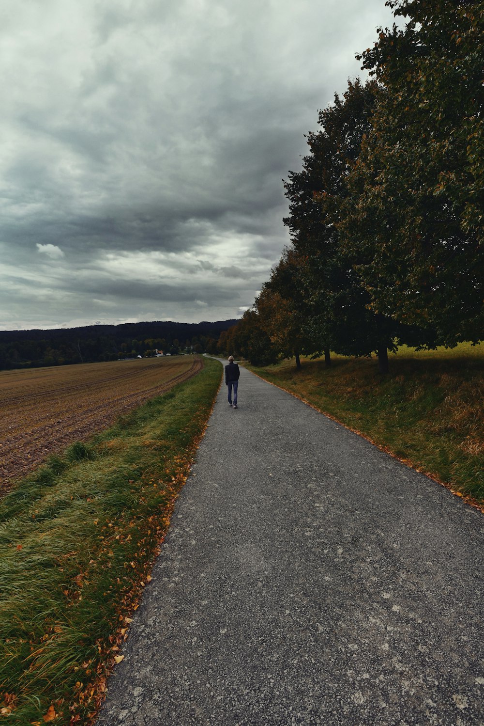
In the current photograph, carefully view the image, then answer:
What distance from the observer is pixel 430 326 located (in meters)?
10.3

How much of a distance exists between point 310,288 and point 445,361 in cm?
696

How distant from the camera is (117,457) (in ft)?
25.3

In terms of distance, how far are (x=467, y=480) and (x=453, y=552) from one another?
2.27m

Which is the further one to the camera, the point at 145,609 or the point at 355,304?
the point at 355,304

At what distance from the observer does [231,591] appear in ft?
11.1

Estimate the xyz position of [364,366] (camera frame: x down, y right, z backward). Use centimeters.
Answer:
(23, 761, -1775)

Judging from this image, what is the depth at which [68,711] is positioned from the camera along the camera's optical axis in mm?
2271

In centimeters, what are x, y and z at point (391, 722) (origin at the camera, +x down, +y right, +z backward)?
(268, 111, -214)

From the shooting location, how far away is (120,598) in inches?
133

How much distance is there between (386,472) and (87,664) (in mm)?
5806

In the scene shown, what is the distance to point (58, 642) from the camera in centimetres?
281

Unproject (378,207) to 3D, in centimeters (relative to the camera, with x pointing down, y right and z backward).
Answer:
(-513, 449, -944)

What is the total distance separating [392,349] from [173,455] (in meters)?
10.9

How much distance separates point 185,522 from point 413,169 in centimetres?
1052

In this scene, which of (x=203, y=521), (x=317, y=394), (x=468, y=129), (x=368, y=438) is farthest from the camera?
(x=317, y=394)

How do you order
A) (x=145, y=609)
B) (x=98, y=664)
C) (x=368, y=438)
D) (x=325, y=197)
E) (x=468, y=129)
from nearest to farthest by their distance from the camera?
(x=98, y=664), (x=145, y=609), (x=468, y=129), (x=368, y=438), (x=325, y=197)

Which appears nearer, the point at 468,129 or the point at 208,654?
the point at 208,654

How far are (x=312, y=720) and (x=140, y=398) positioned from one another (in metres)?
20.7

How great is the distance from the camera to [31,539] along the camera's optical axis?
4.64 metres

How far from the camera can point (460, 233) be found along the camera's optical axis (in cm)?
862

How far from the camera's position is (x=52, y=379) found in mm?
51594

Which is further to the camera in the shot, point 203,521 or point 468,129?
point 468,129
